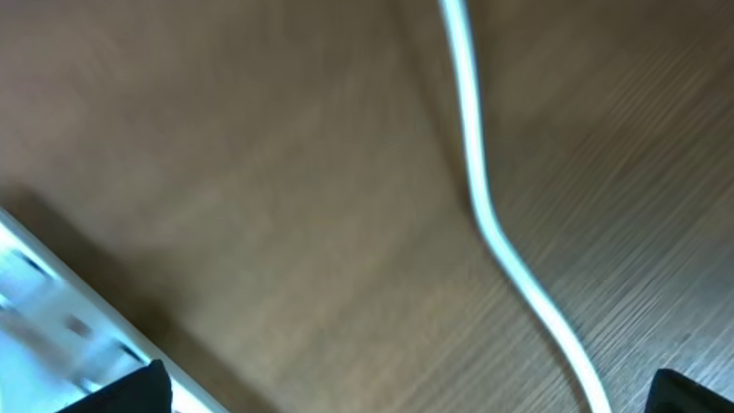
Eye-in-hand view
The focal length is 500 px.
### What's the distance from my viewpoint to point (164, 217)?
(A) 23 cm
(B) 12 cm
A

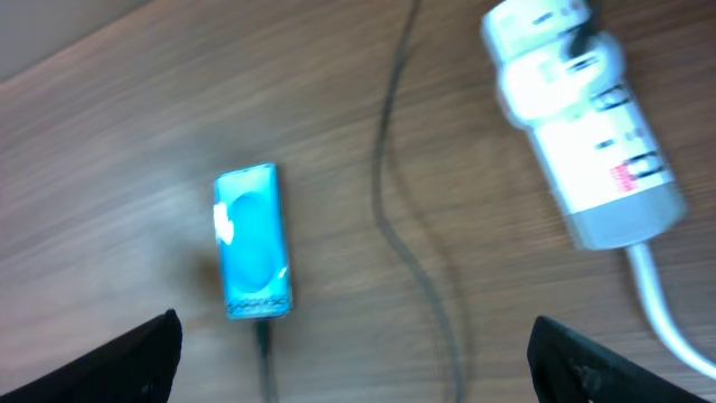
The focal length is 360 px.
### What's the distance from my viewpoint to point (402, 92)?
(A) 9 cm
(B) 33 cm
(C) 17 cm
B

